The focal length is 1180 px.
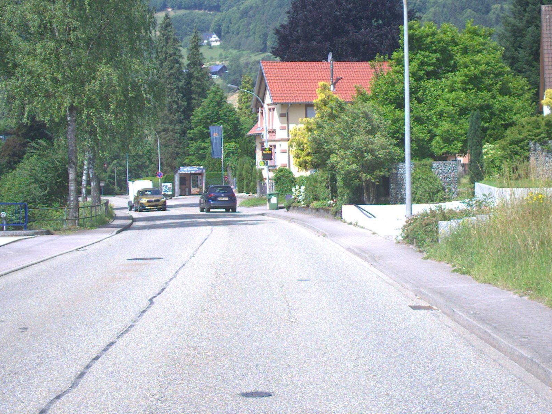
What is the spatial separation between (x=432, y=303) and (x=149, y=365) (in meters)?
6.27

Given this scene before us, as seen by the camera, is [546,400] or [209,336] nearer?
[546,400]

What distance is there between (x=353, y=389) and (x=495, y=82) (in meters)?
47.9

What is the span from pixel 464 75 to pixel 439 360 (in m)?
46.6

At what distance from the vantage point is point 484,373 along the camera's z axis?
31.9 feet

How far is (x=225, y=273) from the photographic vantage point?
68.3ft

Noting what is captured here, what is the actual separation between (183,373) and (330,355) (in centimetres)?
159

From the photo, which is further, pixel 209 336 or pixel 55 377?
pixel 209 336

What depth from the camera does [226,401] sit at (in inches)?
334

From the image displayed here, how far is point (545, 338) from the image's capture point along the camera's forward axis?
1093 cm

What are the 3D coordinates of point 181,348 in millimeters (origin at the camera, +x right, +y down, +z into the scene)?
(-895, 1334, 11246)

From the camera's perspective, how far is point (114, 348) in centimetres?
1131

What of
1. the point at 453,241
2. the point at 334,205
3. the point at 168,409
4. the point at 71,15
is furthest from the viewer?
the point at 334,205

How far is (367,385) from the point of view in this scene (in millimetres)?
9068

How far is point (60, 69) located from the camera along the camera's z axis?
4243 cm

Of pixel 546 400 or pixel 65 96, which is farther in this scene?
pixel 65 96

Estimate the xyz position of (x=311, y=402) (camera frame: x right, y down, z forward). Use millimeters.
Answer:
(255, 1381, 8422)

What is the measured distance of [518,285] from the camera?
15.7 m

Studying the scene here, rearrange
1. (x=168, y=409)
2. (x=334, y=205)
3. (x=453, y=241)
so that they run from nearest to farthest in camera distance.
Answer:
(x=168, y=409) → (x=453, y=241) → (x=334, y=205)

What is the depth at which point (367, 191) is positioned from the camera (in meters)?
48.9

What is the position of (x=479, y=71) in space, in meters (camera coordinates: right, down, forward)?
(9.43, -6.23, 54.71)

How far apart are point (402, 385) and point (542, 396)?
1.09 metres

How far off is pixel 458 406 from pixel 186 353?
339 centimetres
